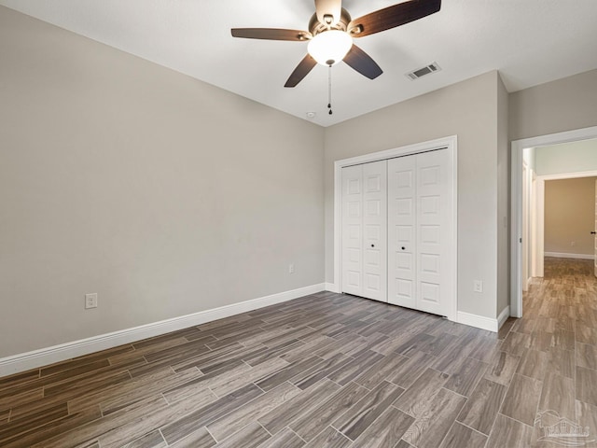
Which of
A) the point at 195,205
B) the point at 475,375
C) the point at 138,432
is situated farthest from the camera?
the point at 195,205

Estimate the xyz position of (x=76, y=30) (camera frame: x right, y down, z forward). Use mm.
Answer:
(-1968, -1720, 2344)

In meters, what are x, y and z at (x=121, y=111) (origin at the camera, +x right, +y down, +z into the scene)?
(-1.75, -1.12, 2.62)

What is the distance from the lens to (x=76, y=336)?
2.37 meters

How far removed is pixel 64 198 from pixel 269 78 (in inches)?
94.3

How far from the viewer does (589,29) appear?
7.43 feet

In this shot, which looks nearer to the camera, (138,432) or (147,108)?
(138,432)

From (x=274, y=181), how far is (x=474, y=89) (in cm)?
271

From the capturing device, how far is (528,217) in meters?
4.64

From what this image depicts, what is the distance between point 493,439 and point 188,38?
3.71m

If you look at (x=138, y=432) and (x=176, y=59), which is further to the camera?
(x=176, y=59)

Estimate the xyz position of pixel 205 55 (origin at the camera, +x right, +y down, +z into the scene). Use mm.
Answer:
(-945, -1714, 2686)

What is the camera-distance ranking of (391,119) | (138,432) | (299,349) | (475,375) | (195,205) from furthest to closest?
(391,119) > (195,205) > (299,349) > (475,375) > (138,432)

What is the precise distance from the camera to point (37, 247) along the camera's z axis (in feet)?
7.25

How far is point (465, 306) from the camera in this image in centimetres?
310

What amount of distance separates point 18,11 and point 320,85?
2766 millimetres

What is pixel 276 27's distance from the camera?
2.31 meters

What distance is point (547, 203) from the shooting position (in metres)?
8.79

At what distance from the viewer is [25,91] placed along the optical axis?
216cm

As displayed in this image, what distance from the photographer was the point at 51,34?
227 cm

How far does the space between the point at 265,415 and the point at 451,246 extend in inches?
108

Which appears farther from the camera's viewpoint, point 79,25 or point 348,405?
point 79,25

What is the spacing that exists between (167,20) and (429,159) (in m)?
3.18
